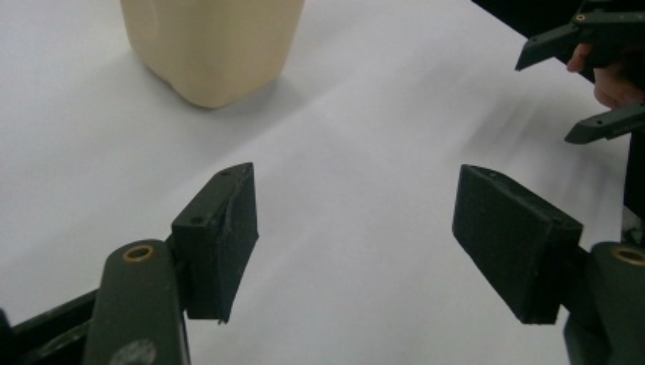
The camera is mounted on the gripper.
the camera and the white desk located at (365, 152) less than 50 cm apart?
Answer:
Yes.
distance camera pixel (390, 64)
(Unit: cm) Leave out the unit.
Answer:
30.9
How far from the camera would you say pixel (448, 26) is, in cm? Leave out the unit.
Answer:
38.3
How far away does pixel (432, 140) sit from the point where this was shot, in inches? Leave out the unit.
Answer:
10.7
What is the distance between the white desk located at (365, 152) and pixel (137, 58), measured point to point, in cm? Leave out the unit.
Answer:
16.8
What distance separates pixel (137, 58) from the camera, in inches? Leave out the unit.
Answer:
8.7
